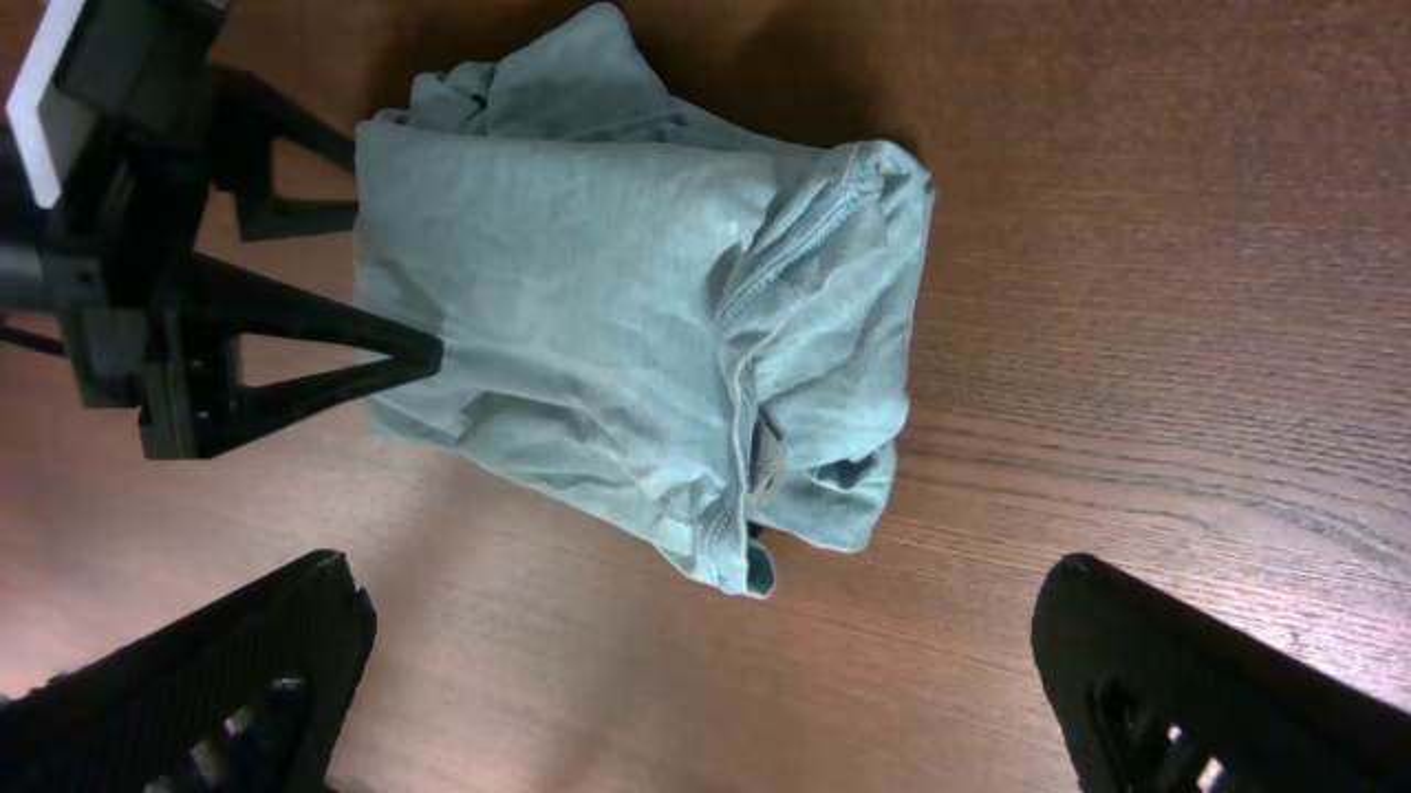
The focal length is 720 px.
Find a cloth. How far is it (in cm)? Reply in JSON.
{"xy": [653, 263], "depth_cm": 21.6}
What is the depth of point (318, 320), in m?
0.218
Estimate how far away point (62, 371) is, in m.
0.468
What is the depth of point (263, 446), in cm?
41.0
